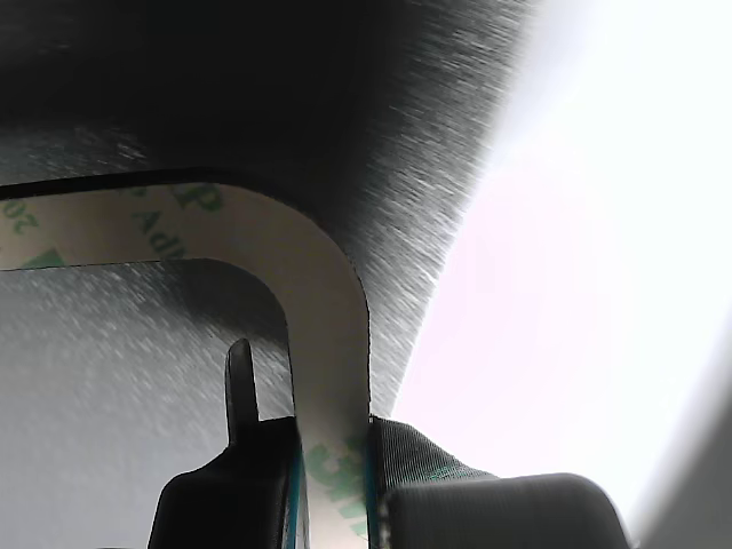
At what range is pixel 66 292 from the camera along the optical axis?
0.434 feet

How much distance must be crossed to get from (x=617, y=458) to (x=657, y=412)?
0.016 metres

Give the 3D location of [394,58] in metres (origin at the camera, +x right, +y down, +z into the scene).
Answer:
(0.002, -0.036, 0.115)

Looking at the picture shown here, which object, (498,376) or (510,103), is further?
(498,376)

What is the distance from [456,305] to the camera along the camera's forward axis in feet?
0.474

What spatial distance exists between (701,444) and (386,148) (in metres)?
0.114

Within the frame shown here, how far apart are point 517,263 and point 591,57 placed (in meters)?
0.041

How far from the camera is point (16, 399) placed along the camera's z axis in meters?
0.147

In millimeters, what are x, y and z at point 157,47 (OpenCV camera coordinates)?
(-33, -37, 109)

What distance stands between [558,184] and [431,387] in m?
0.048

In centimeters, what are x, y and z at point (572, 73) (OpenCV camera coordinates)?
(3.1, -3.6, 12.0)

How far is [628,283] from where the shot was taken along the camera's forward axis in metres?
0.147

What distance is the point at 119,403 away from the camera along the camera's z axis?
0.149 metres

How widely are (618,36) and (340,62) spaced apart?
0.045 metres

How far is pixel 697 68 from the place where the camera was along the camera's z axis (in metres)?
0.121

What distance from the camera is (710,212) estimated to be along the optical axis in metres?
0.139

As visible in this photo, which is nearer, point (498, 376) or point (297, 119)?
point (297, 119)

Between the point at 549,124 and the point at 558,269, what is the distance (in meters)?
0.030

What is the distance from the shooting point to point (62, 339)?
0.138 metres

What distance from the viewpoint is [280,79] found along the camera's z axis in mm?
115

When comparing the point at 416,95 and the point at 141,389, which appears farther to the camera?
the point at 141,389
